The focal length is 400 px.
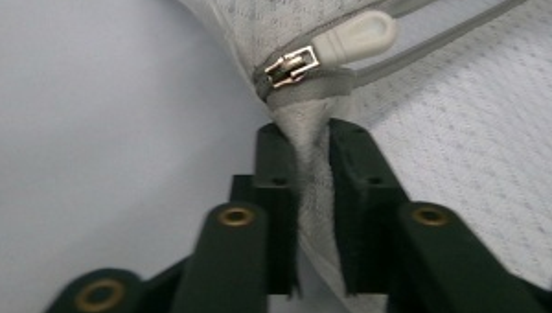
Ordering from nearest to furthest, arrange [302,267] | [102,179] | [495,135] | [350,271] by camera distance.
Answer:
1. [350,271]
2. [302,267]
3. [102,179]
4. [495,135]

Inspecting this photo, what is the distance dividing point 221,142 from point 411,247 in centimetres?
7.9

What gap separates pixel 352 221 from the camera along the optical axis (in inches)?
3.08

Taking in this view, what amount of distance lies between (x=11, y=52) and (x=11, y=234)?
2.78 inches

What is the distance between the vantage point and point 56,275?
0.106 m

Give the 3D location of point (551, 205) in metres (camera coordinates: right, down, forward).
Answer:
(0.088, 0.016, 0.130)

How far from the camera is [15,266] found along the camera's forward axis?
0.106m

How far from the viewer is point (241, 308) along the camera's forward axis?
50 mm

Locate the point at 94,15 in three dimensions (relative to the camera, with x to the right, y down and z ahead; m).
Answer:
(-0.072, -0.056, 0.152)

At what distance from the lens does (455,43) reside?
161 millimetres

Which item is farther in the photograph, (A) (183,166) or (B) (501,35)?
(B) (501,35)

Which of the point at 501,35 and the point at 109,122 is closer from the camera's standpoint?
the point at 109,122

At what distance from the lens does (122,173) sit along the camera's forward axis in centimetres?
12.2

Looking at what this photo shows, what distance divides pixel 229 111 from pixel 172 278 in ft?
0.267

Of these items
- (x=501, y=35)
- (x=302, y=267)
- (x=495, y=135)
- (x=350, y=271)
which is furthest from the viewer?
(x=501, y=35)

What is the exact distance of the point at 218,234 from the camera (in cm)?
6.2

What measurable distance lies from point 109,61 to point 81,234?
2.53 inches

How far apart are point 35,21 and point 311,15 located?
116 millimetres

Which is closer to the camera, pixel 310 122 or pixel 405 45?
pixel 310 122

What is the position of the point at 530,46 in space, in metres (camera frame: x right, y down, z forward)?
(0.106, -0.046, 0.164)

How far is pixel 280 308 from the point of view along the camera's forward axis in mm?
107

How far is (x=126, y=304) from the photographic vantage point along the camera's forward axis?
54 mm

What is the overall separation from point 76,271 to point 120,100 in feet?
0.187
